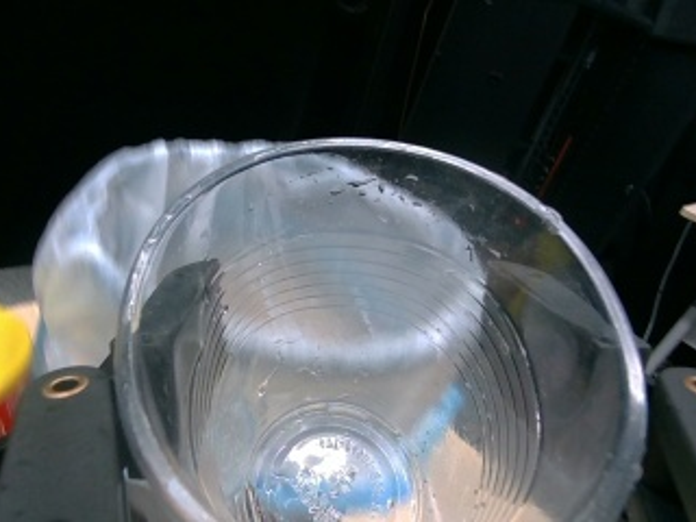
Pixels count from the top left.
**Question:** I want to know how far the point at (470,138) is from the camera.
**Answer:** ~1664 mm

**Question:** I want to know how far the point at (303,22) is from the camera.
**Answer:** ~1146 mm

**Question:** I want to know how far the point at (309,399) is from the camera.
**Answer:** ~155 mm

**Question:** I want to know how far the point at (59,140) is from the camera.
**Answer:** ~865 mm

**Question:** I want to know how far the point at (690,25) is from the camera.
**Answer:** ~1494 mm

